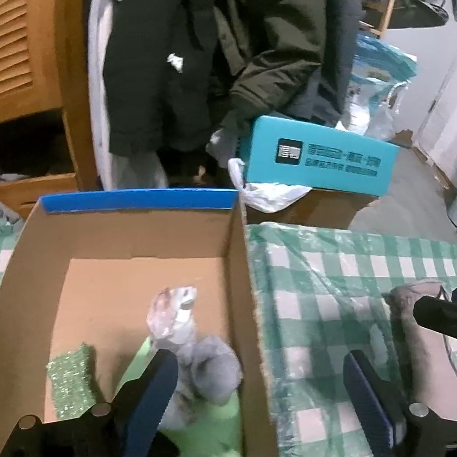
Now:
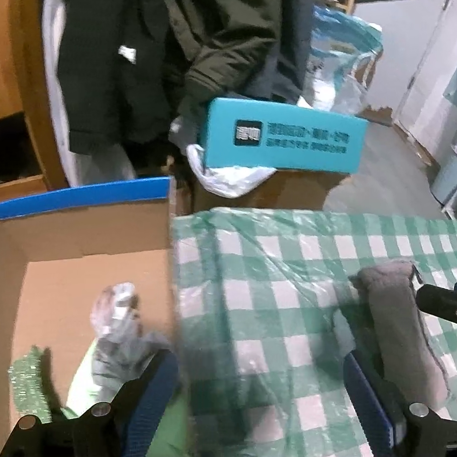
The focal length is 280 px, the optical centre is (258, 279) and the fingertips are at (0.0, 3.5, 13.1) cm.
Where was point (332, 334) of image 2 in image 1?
[369, 345]
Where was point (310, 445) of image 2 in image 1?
[348, 446]
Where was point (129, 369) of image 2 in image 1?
[190, 370]
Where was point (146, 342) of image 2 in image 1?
[208, 344]
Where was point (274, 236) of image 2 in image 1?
[318, 252]
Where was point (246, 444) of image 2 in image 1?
[292, 443]
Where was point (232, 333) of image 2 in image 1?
[283, 340]
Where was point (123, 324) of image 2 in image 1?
[184, 326]
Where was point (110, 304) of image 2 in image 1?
[168, 306]
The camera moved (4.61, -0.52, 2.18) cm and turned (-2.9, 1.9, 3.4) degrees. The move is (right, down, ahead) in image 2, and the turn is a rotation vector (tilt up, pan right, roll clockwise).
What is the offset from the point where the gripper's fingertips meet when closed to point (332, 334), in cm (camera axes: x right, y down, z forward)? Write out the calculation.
In image 1: (369, 345)
Lens distortion: too large to triangulate
Depth by eye ≈ 31.6 cm
Right of the camera ≈ 8.7 cm
Down from the camera ≈ 6.5 cm
Offset = (right, down, depth) - fingertips = (8.7, 6.5, 31.6) - (0.0, 3.5, 13.1) = (8.7, 3.0, 18.5) cm
Would the fingertips close on that exact spot? no
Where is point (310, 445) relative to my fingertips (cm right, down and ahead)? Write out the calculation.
In image 1: (348, 446)
Lens distortion: too large to triangulate
Depth by eye ≈ 23.9 cm
Right of the camera ≈ 5.1 cm
Down from the camera ≈ 16.5 cm
Offset = (right, down, depth) - fingertips = (5.1, 16.5, 23.9) - (0.0, 3.5, 13.1) = (5.1, 13.0, 10.8) cm
Would the fingertips close on that exact spot? no
